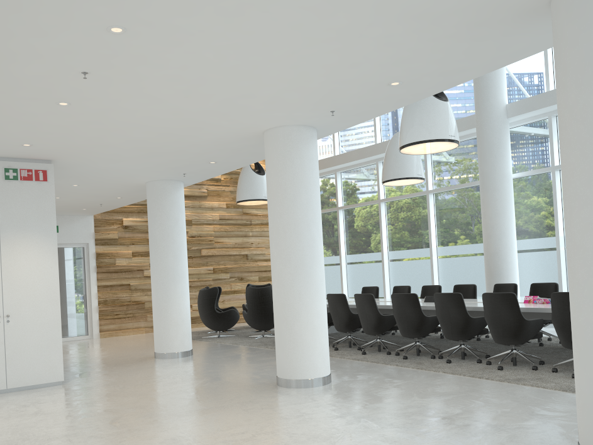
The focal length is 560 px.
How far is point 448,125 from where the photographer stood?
8.06 metres

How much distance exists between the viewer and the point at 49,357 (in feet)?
24.3

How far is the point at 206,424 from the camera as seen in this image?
502 cm

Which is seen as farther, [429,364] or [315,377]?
[429,364]

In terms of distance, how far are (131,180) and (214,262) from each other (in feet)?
21.0

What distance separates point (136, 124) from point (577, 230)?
461 centimetres

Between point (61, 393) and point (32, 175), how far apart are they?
293cm

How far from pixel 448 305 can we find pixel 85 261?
970 cm

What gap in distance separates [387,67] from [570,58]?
165 centimetres

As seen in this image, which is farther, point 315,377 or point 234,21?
point 315,377

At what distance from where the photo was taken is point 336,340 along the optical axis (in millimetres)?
10591

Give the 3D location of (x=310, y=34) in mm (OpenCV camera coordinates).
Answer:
(106, -1381, 4232)

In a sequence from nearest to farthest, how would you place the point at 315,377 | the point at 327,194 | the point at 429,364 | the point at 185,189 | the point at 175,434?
the point at 175,434 < the point at 315,377 < the point at 429,364 < the point at 185,189 < the point at 327,194

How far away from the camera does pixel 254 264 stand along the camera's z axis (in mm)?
16549

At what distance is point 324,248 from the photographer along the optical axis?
55.3 ft

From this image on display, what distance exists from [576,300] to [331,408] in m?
2.65

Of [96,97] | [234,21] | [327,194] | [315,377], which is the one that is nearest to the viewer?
[234,21]

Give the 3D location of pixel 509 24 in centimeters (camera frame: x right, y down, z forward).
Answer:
(157, -146, 428)

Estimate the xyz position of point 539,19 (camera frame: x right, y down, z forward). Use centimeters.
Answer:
(177, -148, 422)

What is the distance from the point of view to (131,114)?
590 centimetres

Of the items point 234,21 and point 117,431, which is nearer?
point 234,21

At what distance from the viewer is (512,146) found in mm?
12236

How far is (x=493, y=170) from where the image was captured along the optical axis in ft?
38.0
